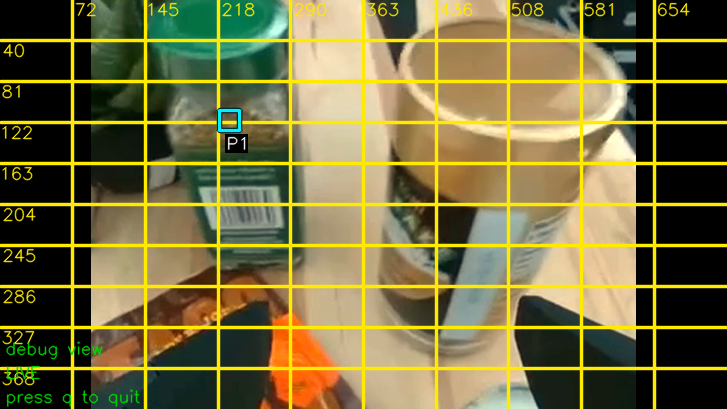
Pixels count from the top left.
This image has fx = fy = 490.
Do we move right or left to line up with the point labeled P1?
left
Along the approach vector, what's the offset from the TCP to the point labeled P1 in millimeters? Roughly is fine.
58
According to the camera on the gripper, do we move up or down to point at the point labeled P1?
up
